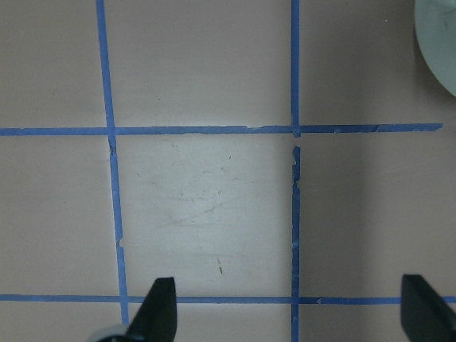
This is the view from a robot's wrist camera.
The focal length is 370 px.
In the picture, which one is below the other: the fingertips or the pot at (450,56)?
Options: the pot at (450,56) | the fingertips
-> the fingertips
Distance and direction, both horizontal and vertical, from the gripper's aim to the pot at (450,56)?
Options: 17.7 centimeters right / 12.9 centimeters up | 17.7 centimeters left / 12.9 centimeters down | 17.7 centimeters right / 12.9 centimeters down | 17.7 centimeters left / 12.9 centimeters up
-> 17.7 centimeters right / 12.9 centimeters up
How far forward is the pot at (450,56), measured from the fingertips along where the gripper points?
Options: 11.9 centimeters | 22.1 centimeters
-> 22.1 centimeters
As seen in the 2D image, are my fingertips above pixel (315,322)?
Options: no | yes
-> yes
